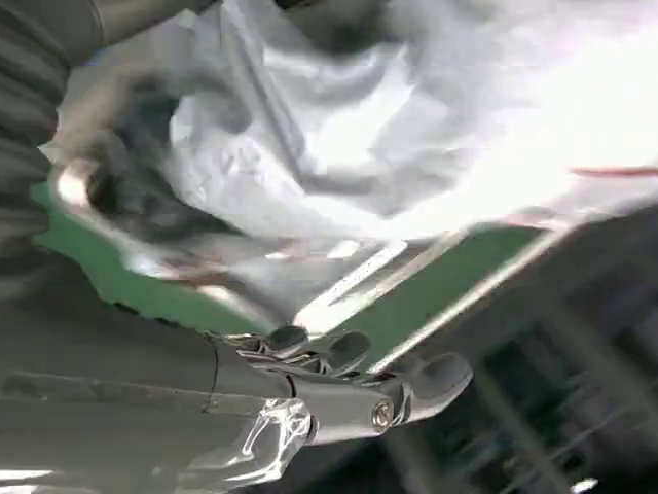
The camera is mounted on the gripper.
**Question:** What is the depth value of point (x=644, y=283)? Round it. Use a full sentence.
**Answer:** From the viewpoint of this photo, point (x=644, y=283) is 2.5 metres away.

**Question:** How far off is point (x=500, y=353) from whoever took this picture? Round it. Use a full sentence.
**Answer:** Along the camera's viewing axis, point (x=500, y=353) is 2.8 metres out.

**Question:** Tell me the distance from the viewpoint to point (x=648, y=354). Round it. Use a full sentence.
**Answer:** Relative to the camera, point (x=648, y=354) sits at a depth of 2.4 metres.

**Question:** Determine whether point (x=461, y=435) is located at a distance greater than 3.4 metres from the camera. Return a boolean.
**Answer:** False

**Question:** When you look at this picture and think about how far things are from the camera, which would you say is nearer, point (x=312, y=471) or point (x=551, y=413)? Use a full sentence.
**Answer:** Looking at point (x=312, y=471) and point (x=551, y=413), what sits nearer the lens is point (x=551, y=413).

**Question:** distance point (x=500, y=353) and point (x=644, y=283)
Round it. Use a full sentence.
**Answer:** The direct distance between point (x=500, y=353) and point (x=644, y=283) works out to 0.9 metres.

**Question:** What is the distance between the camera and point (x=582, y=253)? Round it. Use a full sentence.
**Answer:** The distance between the lens and point (x=582, y=253) is 2.6 metres.

